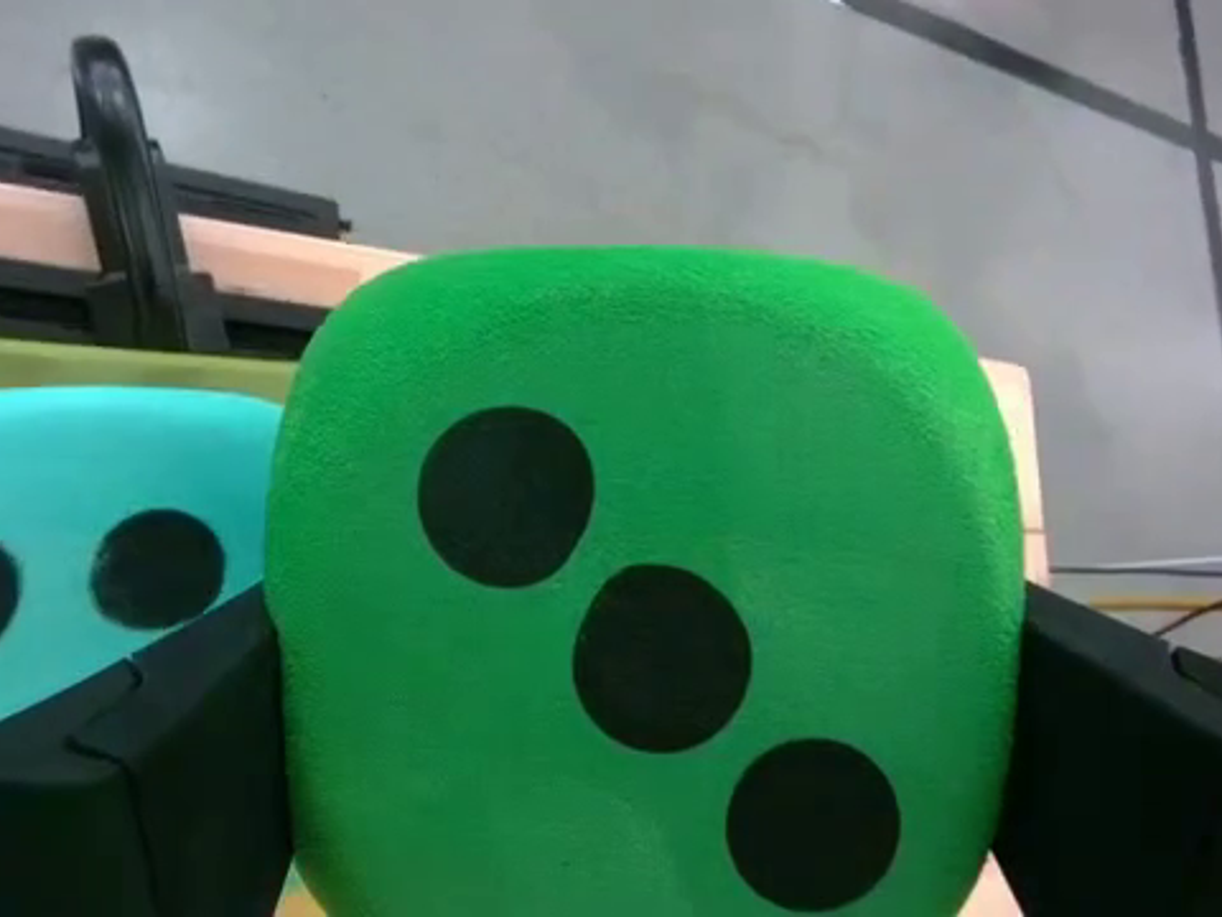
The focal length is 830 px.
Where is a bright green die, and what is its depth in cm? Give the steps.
Pixel: (645, 587)
Edge pixels: (268, 583), (1022, 583)
Apparent size = 1022 - 268 = 754 px
Real size: about 7.4 cm
Distance = focal length * real size / apparent size = 830 * 7.4 / 754 = 8.1 cm
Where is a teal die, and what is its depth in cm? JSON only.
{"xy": [11, 574], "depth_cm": 11.0}
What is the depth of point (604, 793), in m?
0.080
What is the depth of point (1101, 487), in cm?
173.3
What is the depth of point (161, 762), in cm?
6.4
